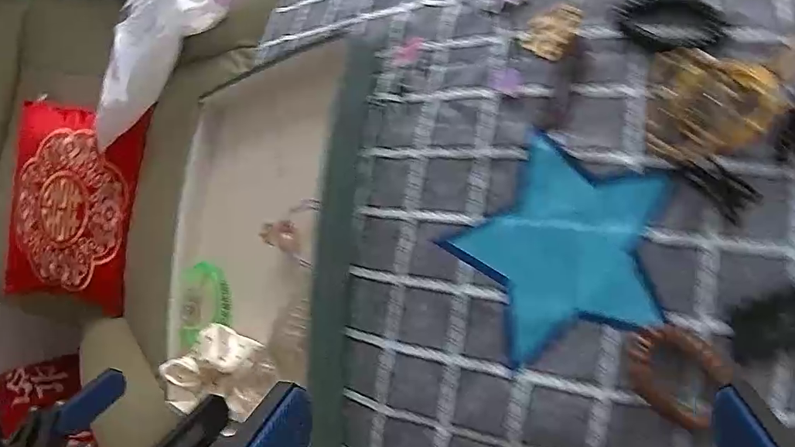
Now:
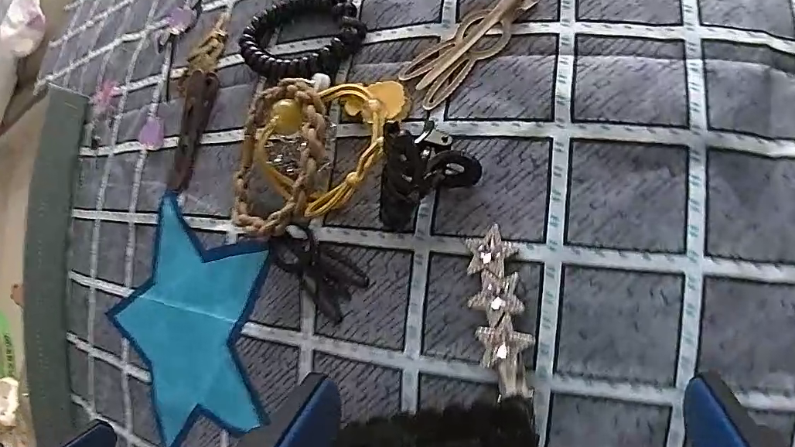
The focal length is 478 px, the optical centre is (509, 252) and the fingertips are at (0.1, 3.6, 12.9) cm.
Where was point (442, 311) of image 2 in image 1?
out of view
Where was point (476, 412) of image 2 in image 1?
out of view
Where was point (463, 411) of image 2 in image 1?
out of view
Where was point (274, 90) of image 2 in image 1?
[674, 58]
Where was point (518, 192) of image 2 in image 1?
out of view
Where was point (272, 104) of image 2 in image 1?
[673, 68]
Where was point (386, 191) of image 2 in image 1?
[772, 137]
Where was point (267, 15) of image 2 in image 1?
[637, 3]
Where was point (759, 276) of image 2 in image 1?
out of view
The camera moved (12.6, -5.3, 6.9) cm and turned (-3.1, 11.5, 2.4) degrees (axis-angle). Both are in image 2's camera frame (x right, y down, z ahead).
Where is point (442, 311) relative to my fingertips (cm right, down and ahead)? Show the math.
Match in image 1: out of view, so can't triangulate
Depth by eye ≈ 15.2 cm
Right of the camera = (x - centre x) * depth / focal length = (442 - 509) * 15.2 / 478 = -2.1 cm
Down from the camera = (y - centre y) * depth / focal length = (311 - 252) * 15.2 / 478 = 1.9 cm
From the fingertips = (right, down, depth) - fingertips = (-2.1, 1.9, 15.2) - (0.1, 3.6, 12.9) = (-2.2, -1.7, 2.3) cm
Would closing now pinch that exact spot? no
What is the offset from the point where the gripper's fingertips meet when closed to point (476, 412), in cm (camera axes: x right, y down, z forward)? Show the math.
Match in image 1: out of view, so can't triangulate
Depth by eye ≈ 13.9 cm
Right of the camera ≈ -1.0 cm
Down from the camera ≈ 4.9 cm
From the fingertips = (right, down, depth) - fingertips = (-1.0, 4.9, 13.9) - (0.1, 3.6, 12.9) = (-1.1, 1.3, 1.0) cm
Would closing now pinch that exact spot? maybe
